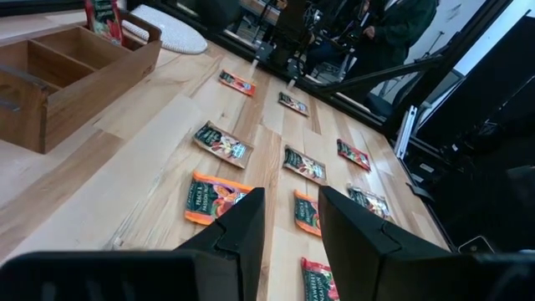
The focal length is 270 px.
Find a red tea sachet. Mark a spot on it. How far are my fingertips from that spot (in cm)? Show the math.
Where the fingertips would meet: pixel (294, 201), depth ≈ 11.0 cm
Red tea sachet: pixel (109, 28), depth ≈ 35.2 cm
Ahead = object depth - fingertip depth = 35.2 - 11.0 = 24.2 cm
Right of the fingertips ≈ -22.0 cm
Down from the fingertips ≈ -18.3 cm
Distance = √(ahead² + right² + down²) = √(24.2² + (-22.0)² + (-18.3)²) = 37.5 cm
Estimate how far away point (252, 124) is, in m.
0.45
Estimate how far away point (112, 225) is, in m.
0.21
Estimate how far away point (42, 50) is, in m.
0.26
